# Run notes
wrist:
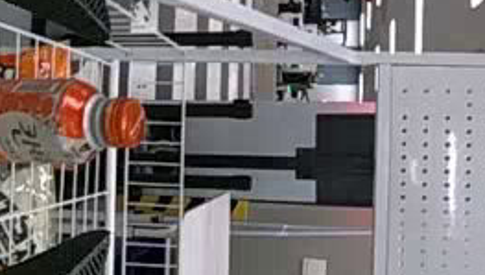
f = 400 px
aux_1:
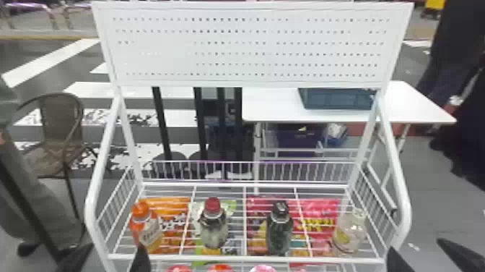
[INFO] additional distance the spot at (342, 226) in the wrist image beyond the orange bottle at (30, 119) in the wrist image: 1.80 meters
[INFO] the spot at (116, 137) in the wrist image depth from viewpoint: 0.30 meters
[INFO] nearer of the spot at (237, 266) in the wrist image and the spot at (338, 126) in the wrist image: the spot at (338, 126) in the wrist image
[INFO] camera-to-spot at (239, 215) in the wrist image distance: 2.17 meters
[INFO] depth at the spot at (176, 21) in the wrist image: 3.16 meters
